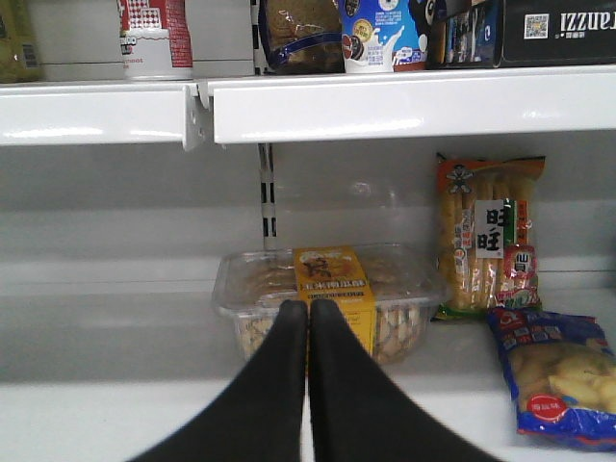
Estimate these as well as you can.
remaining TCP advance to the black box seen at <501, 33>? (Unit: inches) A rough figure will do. Depth-wise, along the approach, the black box seen at <501, 33> lies in front of the fingers by 7 inches.
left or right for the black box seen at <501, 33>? Relative to the end effector, the black box seen at <501, 33> falls on the right.
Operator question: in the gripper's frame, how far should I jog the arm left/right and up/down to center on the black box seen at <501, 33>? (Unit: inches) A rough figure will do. To line the gripper up with the black box seen at <501, 33> in its own frame, it should move 4 inches right and 3 inches up.
